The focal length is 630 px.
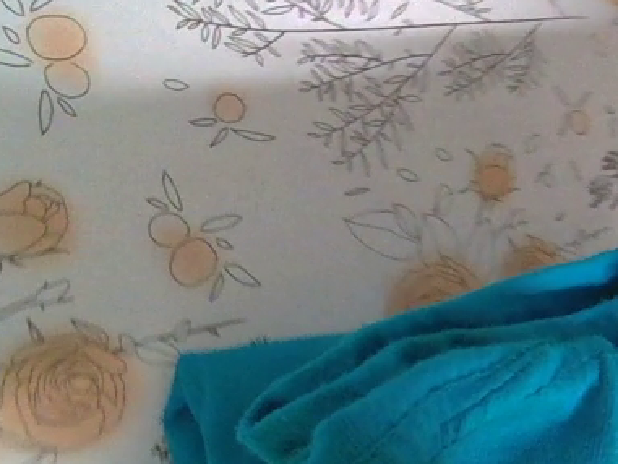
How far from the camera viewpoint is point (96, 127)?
0.159m

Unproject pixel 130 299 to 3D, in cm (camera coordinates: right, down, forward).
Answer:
(-4.3, 1.6, 15.6)

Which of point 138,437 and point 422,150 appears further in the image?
point 422,150

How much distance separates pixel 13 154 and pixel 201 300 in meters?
0.054

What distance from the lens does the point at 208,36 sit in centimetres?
17.4

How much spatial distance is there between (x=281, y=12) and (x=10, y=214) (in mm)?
90

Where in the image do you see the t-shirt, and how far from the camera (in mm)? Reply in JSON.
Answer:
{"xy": [476, 419], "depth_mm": 85}

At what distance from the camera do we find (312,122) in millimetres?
183

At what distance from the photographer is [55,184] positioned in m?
0.154

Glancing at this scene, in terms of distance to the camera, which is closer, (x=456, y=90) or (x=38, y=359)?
(x=38, y=359)

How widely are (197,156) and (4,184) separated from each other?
4.5 cm

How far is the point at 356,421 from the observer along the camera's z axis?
0.257 feet

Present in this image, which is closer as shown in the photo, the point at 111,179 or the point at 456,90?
the point at 111,179

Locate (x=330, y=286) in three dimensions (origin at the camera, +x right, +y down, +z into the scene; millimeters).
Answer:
(6, 15, 178)

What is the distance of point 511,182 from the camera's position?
0.211 meters

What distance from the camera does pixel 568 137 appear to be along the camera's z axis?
225 mm

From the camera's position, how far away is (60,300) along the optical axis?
0.150 metres

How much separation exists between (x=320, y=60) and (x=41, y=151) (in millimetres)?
80
